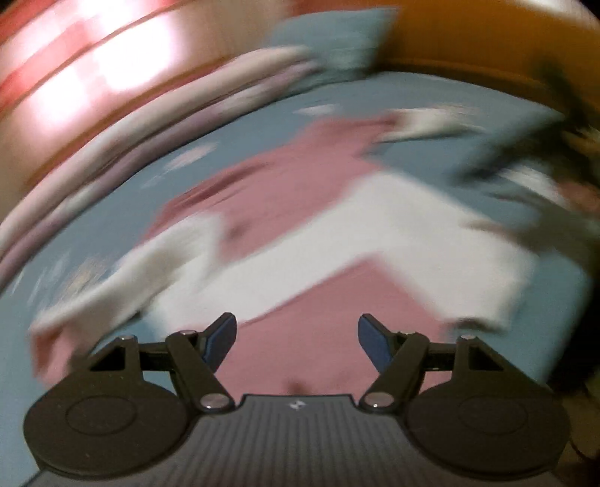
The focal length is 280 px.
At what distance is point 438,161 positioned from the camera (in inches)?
15.97

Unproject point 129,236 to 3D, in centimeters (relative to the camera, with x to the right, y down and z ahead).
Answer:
(-34.6, -3.4, 50.7)

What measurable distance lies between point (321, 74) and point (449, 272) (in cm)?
105.0

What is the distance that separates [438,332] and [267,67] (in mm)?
1084

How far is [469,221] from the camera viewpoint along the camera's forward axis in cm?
29.0

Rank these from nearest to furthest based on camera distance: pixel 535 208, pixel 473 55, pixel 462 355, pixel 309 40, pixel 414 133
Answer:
pixel 462 355, pixel 535 208, pixel 414 133, pixel 473 55, pixel 309 40

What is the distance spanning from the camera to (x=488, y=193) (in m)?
0.323

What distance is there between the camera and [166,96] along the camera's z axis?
0.815 meters

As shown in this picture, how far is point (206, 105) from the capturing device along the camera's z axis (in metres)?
0.872

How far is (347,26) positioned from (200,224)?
1.034 meters

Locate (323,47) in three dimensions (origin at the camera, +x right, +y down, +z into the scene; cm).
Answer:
(10.5, -82.5, 89.4)

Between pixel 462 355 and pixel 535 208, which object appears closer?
pixel 462 355

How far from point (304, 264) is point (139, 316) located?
238 millimetres

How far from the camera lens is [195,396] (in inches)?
2.42

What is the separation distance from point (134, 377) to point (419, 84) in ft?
3.357

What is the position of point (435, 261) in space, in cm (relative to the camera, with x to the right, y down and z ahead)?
(14.5, 0.9, 26.6)

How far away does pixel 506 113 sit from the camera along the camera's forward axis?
1.609 feet

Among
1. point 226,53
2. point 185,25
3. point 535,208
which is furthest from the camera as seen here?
point 226,53

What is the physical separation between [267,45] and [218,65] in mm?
1194

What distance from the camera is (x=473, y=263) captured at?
0.249 m

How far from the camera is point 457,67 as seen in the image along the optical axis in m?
0.693

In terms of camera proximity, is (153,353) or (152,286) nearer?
(153,353)

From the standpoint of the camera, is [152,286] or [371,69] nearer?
[152,286]
